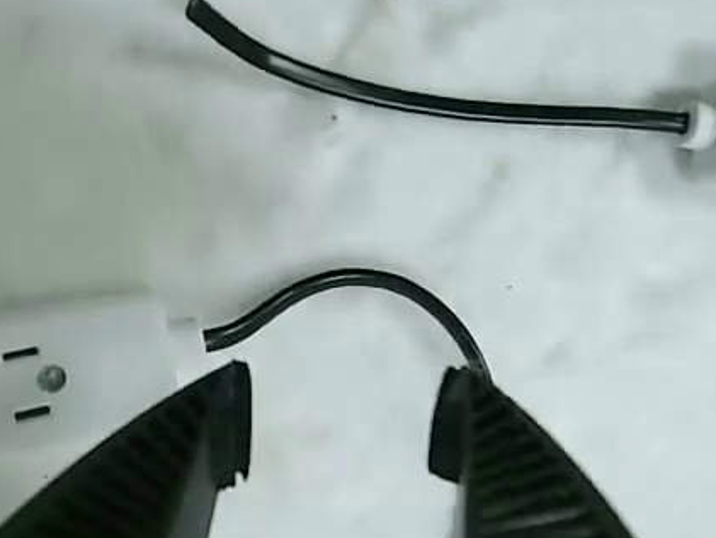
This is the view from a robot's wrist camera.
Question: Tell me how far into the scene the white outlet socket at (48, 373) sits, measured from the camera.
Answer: Looks like 17 cm.

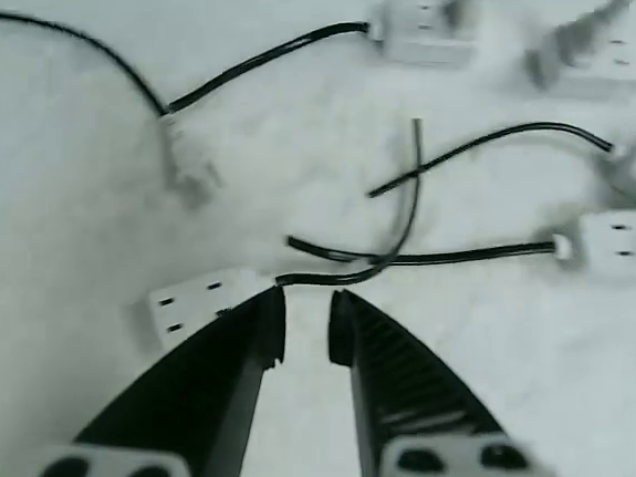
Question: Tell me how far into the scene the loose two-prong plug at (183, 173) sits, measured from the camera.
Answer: Looks like 25 cm.

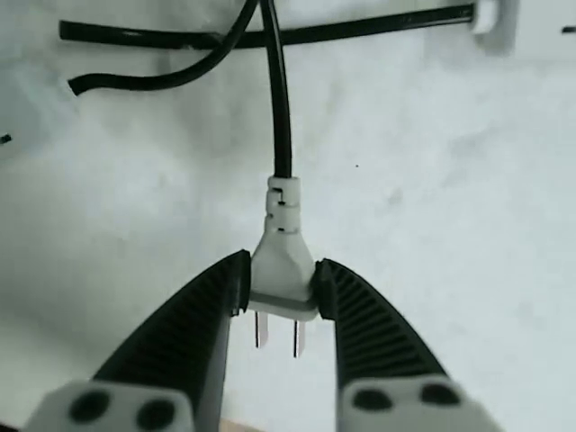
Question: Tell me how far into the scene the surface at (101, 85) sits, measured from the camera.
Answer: Looks like 14 cm.

